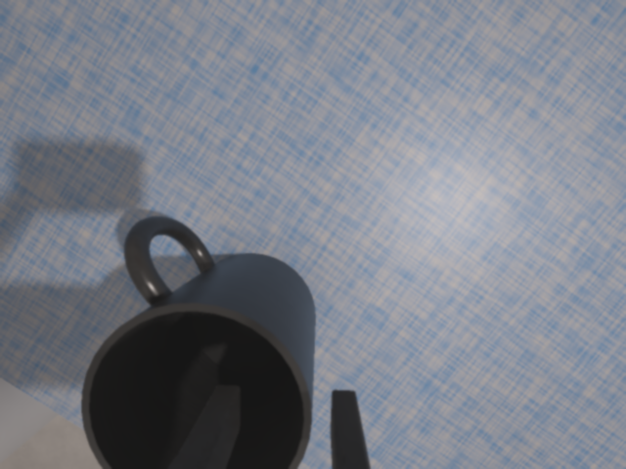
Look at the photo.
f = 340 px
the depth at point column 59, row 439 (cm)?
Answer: 101.1 cm
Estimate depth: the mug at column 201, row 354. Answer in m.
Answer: 0.224 m
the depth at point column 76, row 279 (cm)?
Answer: 22.8 cm
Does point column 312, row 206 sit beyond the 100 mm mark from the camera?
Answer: yes
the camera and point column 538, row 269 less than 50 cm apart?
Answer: yes
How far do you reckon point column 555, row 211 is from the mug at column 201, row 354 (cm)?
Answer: 24.7 cm
